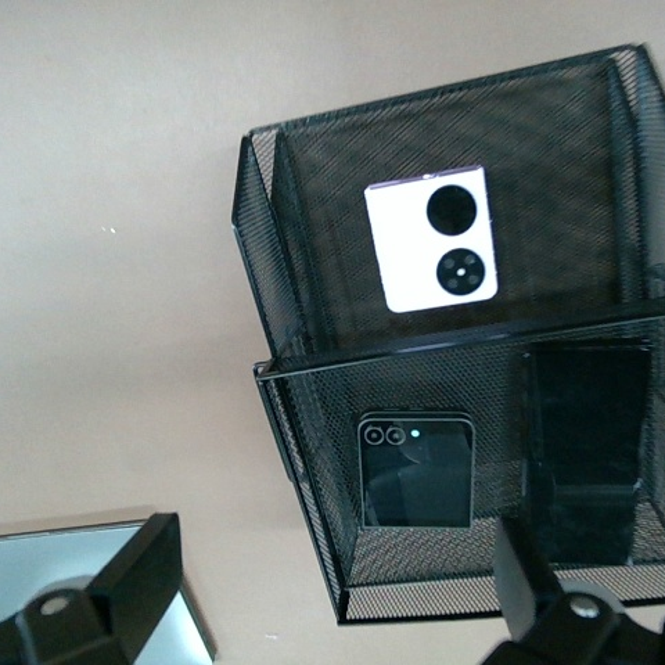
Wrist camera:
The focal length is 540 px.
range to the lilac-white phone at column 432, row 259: 35 cm
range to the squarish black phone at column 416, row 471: 35 cm
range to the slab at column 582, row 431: 32 cm
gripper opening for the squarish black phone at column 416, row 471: 7 cm
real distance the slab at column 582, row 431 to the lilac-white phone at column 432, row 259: 14 cm
